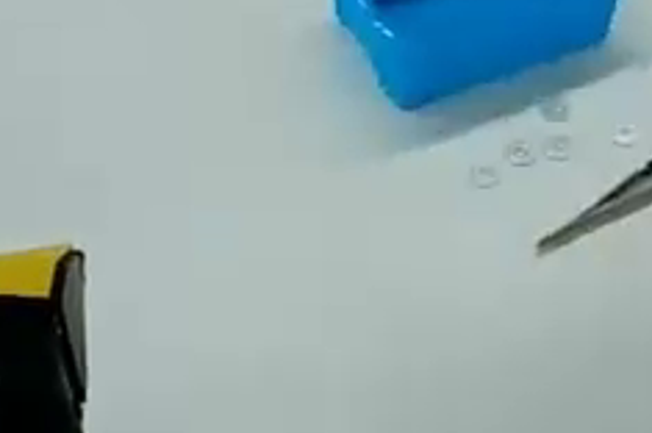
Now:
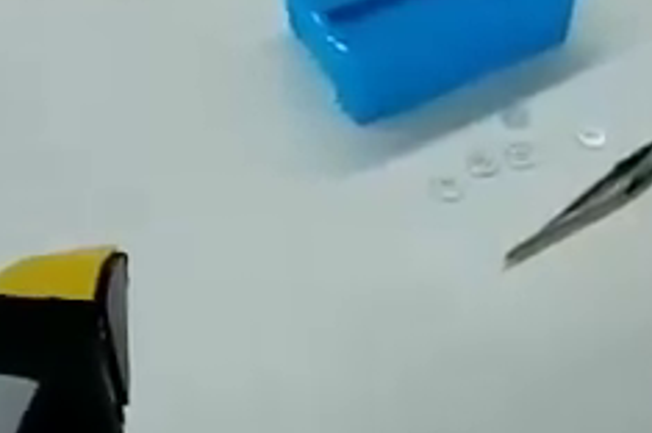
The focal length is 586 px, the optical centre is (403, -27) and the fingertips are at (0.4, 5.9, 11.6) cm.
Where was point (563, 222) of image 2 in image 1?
[595, 215]
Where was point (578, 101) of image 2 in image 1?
[615, 98]
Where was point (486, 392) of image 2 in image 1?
[514, 376]
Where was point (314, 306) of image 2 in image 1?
[350, 284]
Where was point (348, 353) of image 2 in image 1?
[380, 332]
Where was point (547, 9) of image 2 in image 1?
[589, 7]
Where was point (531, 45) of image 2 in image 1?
[573, 41]
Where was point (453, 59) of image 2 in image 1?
[496, 51]
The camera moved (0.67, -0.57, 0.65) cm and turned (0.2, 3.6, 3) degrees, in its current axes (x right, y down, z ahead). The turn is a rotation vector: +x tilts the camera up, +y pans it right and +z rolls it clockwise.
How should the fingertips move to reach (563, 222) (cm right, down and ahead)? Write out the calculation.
In image 1: (595, 215)
Lens distortion: significant, but it mostly cancels in the depth
Without the rotation = (595, 215) rotated by (-0.2, -3.6, -3) degrees = (567, 204)
Parallax in y = 204 - 222 = -18 px
Pixels from centre = 204 - (-27) = 231 px
Depth = (focal length · move down - pixels from centre · move ahead) / parallax = (586 · (-0.57) - 231 · 0.65) / (-18) = (-334.02 - 150.15) / (-18) = -484.17 / (-18) = 26.9 cm
Right of the camera ≈ 8.1 cm
Down from the camera ≈ 12.5 cm
From the fingertips = (right, down, depth) - fingertips = (8.1, 12.5, 26.9) - (0.4, 5.9, 11.6) = (7.7, 6.6, 15.3) cm
Would closing now pinch that exact spot? no
